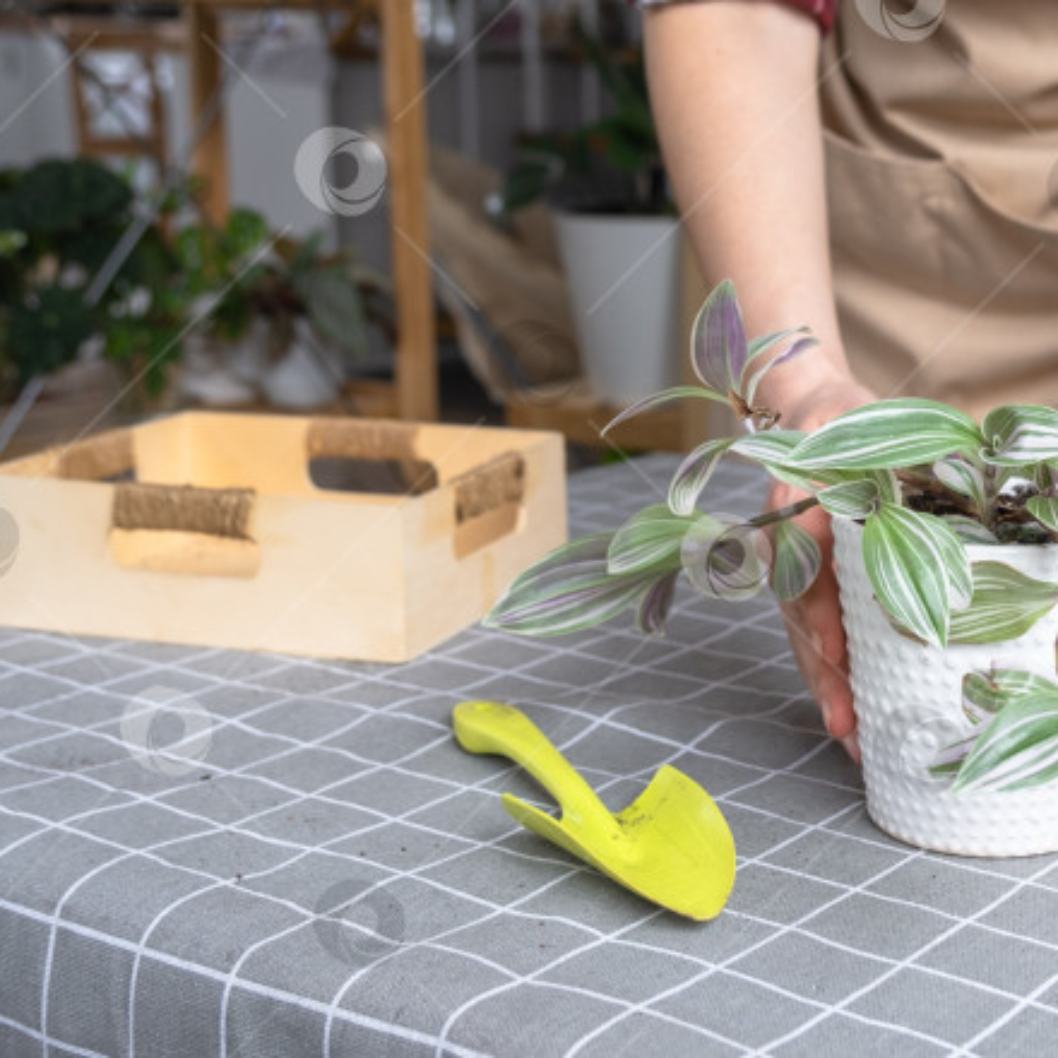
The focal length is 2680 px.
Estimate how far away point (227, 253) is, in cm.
311.9
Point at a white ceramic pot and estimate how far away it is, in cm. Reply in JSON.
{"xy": [936, 708], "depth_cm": 107.3}
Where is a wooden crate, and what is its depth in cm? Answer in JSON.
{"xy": [265, 532], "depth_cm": 129.3}
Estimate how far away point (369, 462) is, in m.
1.487
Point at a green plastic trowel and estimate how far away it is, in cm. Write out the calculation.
Pixel: (626, 840)
Endpoints: (450, 717), (729, 888)
Apparent size = sqrt((729 - 450)**2 + (888 - 717)**2) = 327 px
True size ~ 12.8 cm
Distance from the camera = focal length * true size / apparent size = 2680 * 12.8 / 327 = 104.9 cm
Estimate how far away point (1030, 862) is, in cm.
106.9
